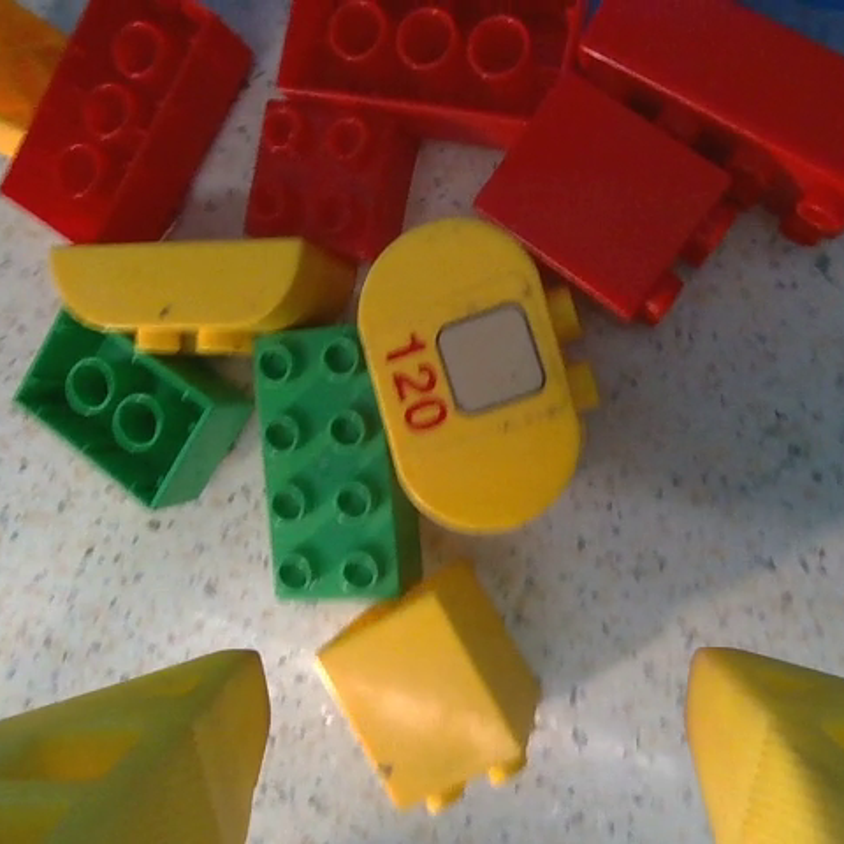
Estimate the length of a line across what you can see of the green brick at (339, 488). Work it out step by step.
True span ≈ 6.1 cm
Endpoints: (323, 327), (351, 599)
Apparent span = √((351 − 323)² + (599 − 327)²) = 273 px
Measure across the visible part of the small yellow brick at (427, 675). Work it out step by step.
True span ≈ 4.0 cm
Endpoints: (386, 603), (484, 774)
Apparent span = √((484 − 386)² + (774 − 603)²) = 197 px
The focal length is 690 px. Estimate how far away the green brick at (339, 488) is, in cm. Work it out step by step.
Distance = focal length × true span ÷ apparent span = 690 × 6.1 ÷ 273 = 15.4 cm
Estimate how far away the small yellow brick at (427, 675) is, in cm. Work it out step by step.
Distance = focal length × true span ÷ apparent span = 690 × 4.0 ÷ 197 = 14.0 cm
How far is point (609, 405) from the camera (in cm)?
16.3
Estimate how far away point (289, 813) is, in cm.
18.6
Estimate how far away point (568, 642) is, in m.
0.168
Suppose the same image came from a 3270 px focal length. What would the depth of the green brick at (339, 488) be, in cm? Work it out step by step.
Distance = focal length × true span ÷ apparent span = 3270 × 6.1 ÷ 273 = 73.1 cm
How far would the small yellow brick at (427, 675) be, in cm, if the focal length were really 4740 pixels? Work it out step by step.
Distance = focal length × true span ÷ apparent span = 4740 × 4.0 ÷ 197 = 96.2 cm
